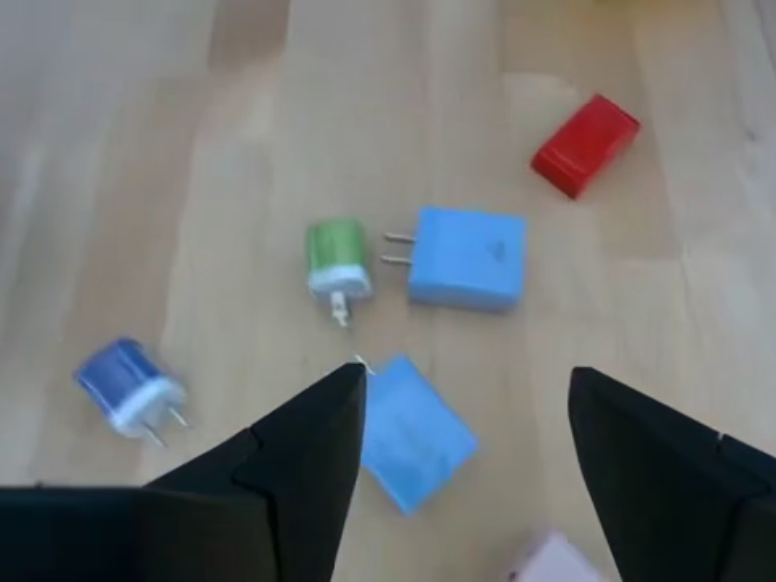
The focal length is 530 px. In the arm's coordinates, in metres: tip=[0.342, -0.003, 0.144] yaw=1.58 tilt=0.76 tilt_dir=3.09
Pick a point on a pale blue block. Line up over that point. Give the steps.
Pale blue block: pixel (417, 443)
Where the gripper would land: (425, 457)
Gap right in the picture ≈ -0.004 m
Gap up in the picture ≈ 0.006 m
Picture right, in the arm's axes = (cos(yaw), sin(yaw)) = (cos(1.58), sin(1.58)) = (-0.009, 1.000)
Picture up, in the arm's axes = (-sin(yaw), cos(yaw)) = (-1.000, -0.009)
Move = gap right × picture right + gap up × picture up = -0.004 × (-0.009, 1.000) + 0.006 × (-1.000, -0.009) = (-0.006, -0.004) m
New position = tip + move = (0.342, -0.003) + (-0.006, -0.004) = (0.336, -0.007) m
Length of the move = √((-0.006)² + (-0.004)²) = 0.007 m
Lined up before the move (within 0.02 m)? 0.007 < 0.02, so yes
